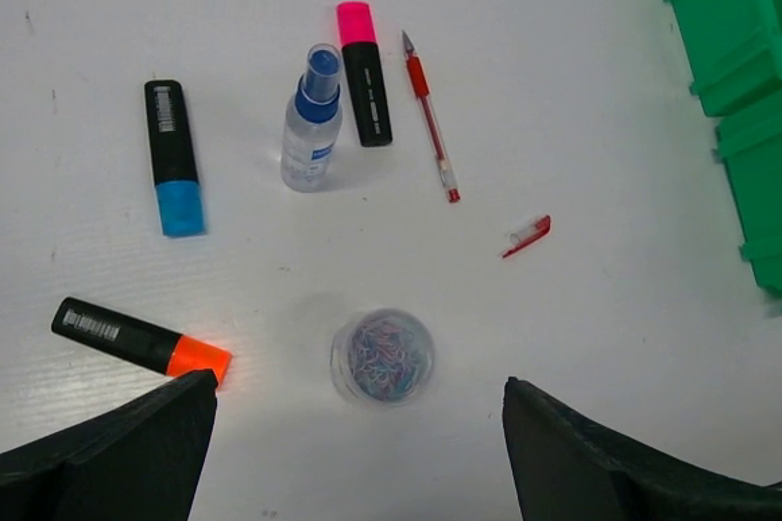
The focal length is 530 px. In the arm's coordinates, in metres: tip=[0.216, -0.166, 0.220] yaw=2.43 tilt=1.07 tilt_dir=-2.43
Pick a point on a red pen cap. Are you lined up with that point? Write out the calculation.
Red pen cap: at (360, 31)
Going straight down, the gripper lands at: (289, 404)
Offset right in the picture ~ 0.039 m
Offset up in the picture ~ 0.264 m
Picture right, in the arm's axes = (cos(yaw), sin(yaw)) = (cos(2.43), sin(2.43)) = (-0.757, 0.653)
Picture up, in the arm's axes = (-sin(yaw), cos(yaw)) = (-0.653, -0.757)
Move = offset right * picture right + offset up * picture up = 0.039 * (-0.757, 0.653) + 0.264 * (-0.653, -0.757) = (-0.202, -0.174) m
Target = tip + move = (0.216, -0.166) + (-0.202, -0.174) = (0.014, -0.340) m
Distance to move = sqrt((-0.202)**2 + (-0.174)**2) = 0.267 m
Lined up (within 0.02 m)? 0.267 >= 0.02, so no
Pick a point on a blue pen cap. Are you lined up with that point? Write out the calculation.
Blue pen cap: at (181, 211)
Going straight down, the gripper lands at: (289, 404)
Offset right in the picture ~ -0.074 m
Offset up in the picture ~ 0.120 m
Picture right, in the arm's axes = (cos(yaw), sin(yaw)) = (cos(2.43), sin(2.43)) = (-0.757, 0.653)
Picture up, in the arm's axes = (-sin(yaw), cos(yaw)) = (-0.653, -0.757)
Move = offset right * picture right + offset up * picture up = -0.074 * (-0.757, 0.653) + 0.120 * (-0.653, -0.757) = (-0.022, -0.139) m
Target = tip + move = (0.216, -0.166) + (-0.022, -0.139) = (0.194, -0.305) m
Distance to move = sqrt((-0.022)**2 + (-0.139)**2) = 0.141 m
Lined up (within 0.02 m)? 0.141 >= 0.02, so no
